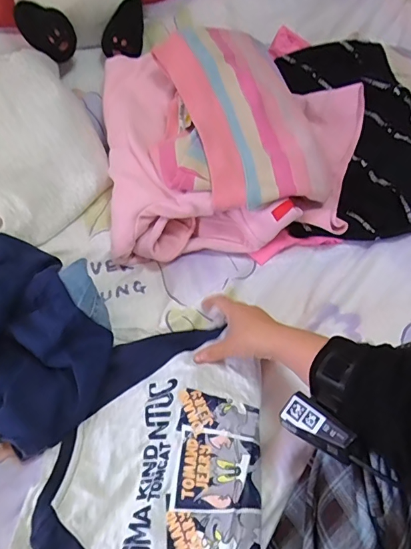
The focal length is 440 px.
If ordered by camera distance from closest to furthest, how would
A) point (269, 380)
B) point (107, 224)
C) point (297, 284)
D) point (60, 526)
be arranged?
point (60, 526), point (269, 380), point (297, 284), point (107, 224)

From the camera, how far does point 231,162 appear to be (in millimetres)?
620

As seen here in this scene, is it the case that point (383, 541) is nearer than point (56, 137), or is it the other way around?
point (383, 541)

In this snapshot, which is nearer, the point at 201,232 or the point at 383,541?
the point at 383,541

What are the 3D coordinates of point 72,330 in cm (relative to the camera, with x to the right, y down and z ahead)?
(-16.4, 6.8, 54.0)

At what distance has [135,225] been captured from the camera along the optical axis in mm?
630

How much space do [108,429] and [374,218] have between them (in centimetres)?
47.4

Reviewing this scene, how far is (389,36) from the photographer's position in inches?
37.32

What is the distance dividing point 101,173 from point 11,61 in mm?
220

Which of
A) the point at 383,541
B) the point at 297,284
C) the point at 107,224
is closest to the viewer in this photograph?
the point at 383,541

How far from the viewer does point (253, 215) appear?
0.611 metres

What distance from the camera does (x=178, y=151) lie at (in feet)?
2.115

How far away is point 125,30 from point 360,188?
538mm

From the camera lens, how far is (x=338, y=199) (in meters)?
0.653

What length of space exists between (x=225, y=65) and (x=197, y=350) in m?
0.443

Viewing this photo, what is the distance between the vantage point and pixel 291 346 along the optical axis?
451 mm

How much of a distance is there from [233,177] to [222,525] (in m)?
0.419

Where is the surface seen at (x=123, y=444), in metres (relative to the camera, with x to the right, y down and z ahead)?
(-0.092, 0.192, 0.496)

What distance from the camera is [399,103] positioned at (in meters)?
0.708

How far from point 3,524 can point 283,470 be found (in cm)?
30.8

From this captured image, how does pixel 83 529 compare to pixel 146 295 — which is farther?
pixel 146 295

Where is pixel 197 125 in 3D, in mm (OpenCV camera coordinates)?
(-12, -222, 656)

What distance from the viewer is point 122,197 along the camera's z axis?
2.187 ft
